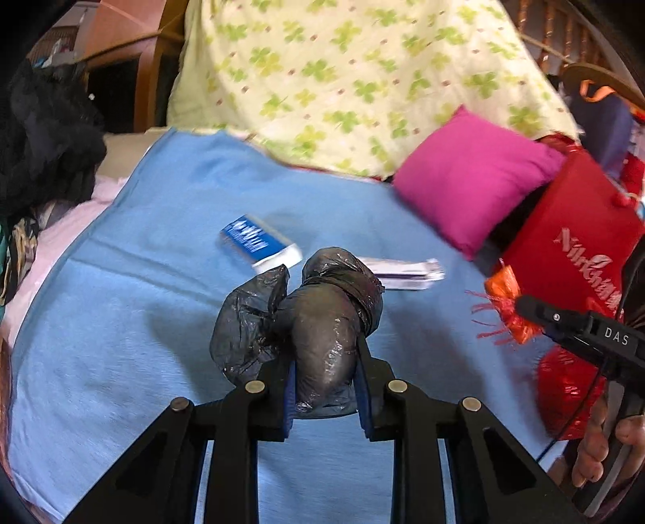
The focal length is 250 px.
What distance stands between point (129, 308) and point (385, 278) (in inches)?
11.94

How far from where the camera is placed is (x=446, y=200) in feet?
1.567

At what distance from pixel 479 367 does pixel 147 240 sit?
486 millimetres

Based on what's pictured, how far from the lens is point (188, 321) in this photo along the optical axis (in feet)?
0.728

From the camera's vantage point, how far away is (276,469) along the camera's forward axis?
0.142 meters

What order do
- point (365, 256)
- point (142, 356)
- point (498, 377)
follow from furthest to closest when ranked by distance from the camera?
point (365, 256) > point (498, 377) > point (142, 356)

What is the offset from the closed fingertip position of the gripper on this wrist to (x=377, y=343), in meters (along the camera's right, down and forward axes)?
(0.060, 0.036, 0.120)

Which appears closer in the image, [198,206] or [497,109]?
[198,206]

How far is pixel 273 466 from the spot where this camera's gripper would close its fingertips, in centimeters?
11.5

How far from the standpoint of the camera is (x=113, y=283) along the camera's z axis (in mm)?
221

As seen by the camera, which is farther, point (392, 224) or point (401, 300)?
point (392, 224)

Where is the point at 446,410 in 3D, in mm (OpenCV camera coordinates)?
(41, 44, 66)

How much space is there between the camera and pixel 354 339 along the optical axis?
0.107 m

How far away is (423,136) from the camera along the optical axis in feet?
2.306

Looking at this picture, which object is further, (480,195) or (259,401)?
(480,195)

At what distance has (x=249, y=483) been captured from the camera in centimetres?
4.1

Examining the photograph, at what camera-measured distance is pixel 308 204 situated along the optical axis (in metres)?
0.466

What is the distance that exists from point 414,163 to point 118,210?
0.692m

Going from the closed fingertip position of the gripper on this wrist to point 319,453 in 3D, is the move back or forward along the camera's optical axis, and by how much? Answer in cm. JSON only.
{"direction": "forward", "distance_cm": 3.0}

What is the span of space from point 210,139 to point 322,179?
0.994 feet

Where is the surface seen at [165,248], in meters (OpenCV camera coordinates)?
(-0.214, -0.038, 0.290)

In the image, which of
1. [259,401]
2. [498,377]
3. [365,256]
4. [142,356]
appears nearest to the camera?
[259,401]

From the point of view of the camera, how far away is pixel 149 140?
488mm

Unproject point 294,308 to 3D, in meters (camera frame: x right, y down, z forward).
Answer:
(-0.012, 0.014, 0.108)

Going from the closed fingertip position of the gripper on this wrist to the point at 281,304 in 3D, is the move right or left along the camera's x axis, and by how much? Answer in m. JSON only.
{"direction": "left", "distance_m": 0.019}

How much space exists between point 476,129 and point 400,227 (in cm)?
36.4

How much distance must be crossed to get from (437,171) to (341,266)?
497 millimetres
